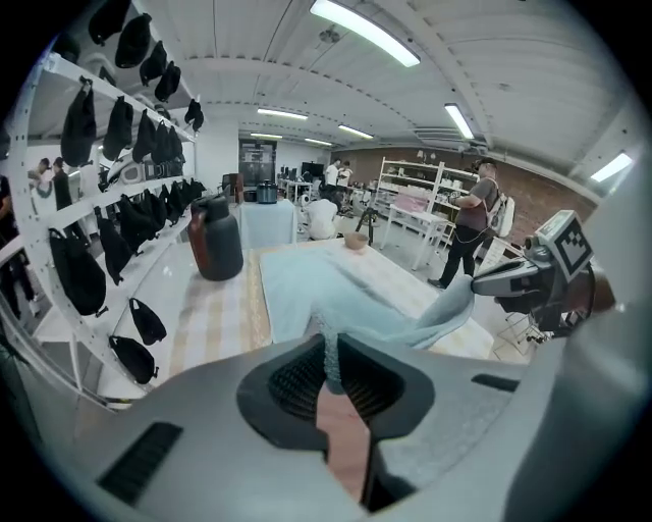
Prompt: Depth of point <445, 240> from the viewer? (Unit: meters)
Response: 3.248 meters

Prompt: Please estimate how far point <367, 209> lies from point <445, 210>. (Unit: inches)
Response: 101.2 inches

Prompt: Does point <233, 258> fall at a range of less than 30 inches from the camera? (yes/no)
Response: Yes

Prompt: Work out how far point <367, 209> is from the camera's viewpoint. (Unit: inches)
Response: 92.9 inches

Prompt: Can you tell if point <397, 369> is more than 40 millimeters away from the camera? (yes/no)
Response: Yes

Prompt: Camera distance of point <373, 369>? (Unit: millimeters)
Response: 70 millimeters

